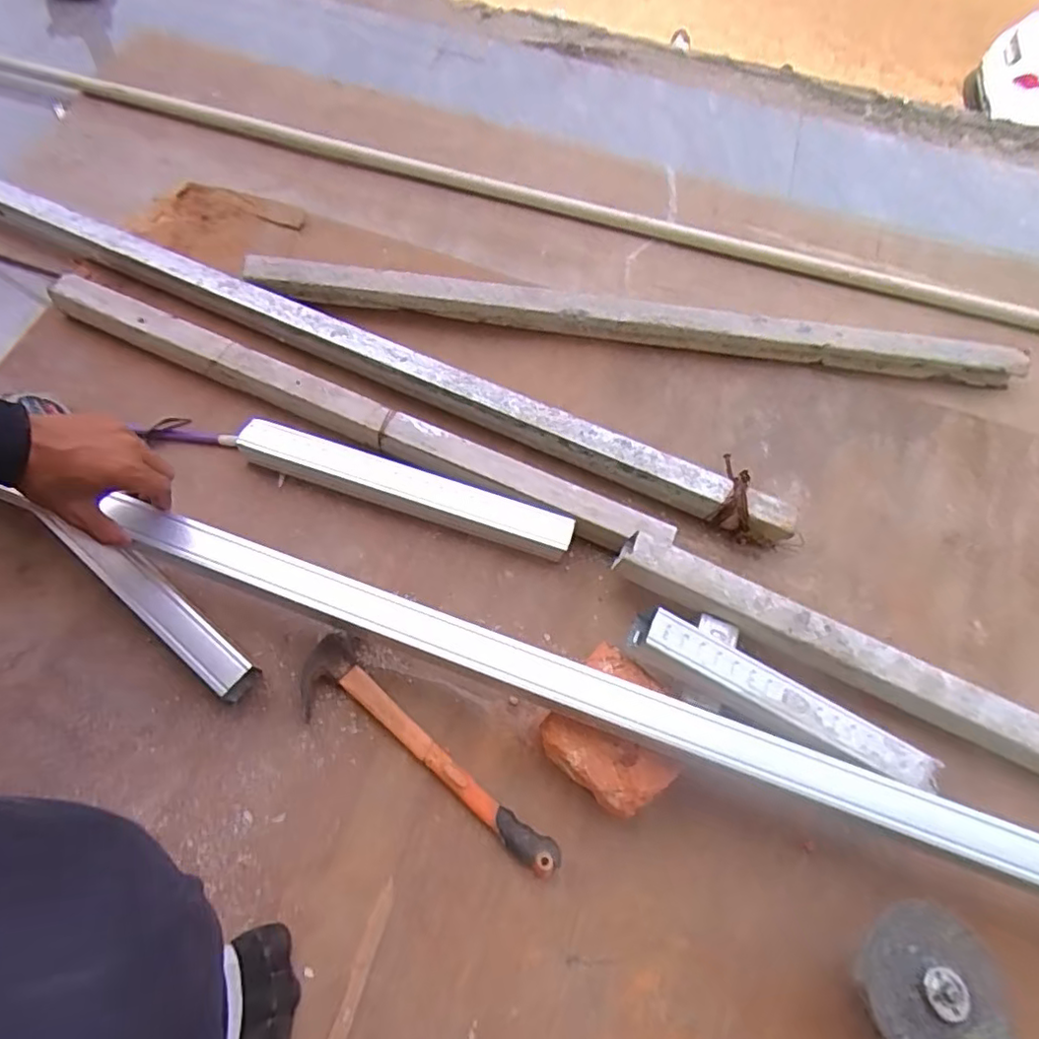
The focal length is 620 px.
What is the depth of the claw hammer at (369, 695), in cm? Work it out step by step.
Edge pixels: (318, 641), (546, 876)
Real span across the view ≈ 27.7 cm
Span in pixels = √((546 - 318)² + (876 - 641)²) = 327 px
Depth = focal length × real span / span in pixels = 620 × 27.7 / 327 = 52.5 cm
